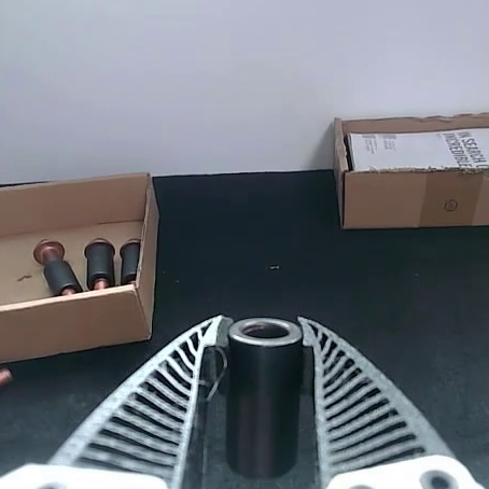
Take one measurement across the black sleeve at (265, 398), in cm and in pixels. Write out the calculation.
True span ≈ 1.9 cm
Endpoints: (226, 396), (299, 400)
Span in the image = sqrt((299 - 226)^2 + (400 - 396)^2) = 73 px
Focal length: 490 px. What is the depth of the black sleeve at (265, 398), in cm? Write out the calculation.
Depth = focal length * true span / span in the image = 490 * 1.9 / 73 = 12.8 cm
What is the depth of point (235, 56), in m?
0.427
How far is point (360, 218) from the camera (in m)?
0.397
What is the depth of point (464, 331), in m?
0.303
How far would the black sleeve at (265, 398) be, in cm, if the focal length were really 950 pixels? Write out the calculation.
Depth = focal length * true span / span in the image = 950 * 1.9 / 73 = 24.7 cm
